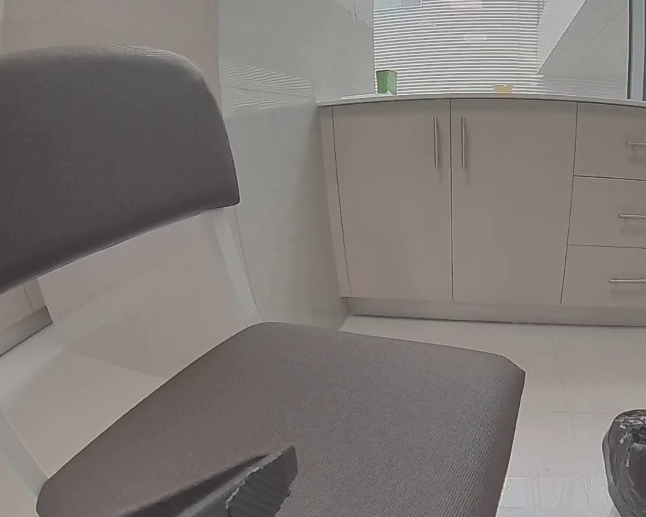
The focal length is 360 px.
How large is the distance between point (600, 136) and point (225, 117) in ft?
3.212

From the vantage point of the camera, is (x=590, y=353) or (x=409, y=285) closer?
(x=590, y=353)

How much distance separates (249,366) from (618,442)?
0.514 m

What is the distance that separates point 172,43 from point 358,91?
86.2cm

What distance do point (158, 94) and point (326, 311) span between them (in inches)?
36.94

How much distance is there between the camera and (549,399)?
0.767 metres

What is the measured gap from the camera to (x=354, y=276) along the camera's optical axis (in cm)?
129.6

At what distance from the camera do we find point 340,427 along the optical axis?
287 millimetres

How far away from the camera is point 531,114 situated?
2.815 ft

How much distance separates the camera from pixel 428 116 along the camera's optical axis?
994mm

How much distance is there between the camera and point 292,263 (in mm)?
1048

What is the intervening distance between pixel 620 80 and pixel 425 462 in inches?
65.34

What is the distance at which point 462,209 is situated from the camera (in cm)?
104.5

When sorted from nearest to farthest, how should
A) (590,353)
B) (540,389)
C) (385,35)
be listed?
(540,389) → (590,353) → (385,35)

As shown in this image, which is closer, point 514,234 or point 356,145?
point 514,234

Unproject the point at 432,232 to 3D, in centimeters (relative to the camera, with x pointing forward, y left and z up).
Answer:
(111.2, -34.5, 8.5)

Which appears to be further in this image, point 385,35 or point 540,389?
point 385,35

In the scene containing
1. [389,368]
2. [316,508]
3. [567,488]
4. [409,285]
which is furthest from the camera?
[409,285]

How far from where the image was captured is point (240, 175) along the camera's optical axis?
2.745 feet

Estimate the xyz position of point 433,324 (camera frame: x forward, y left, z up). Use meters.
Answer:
(1.252, -0.394, -0.243)

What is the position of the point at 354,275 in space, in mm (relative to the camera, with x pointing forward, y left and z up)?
(1294, -109, -60)

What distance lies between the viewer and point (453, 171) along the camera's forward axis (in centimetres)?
101.7

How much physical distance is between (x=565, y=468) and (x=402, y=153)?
967 millimetres
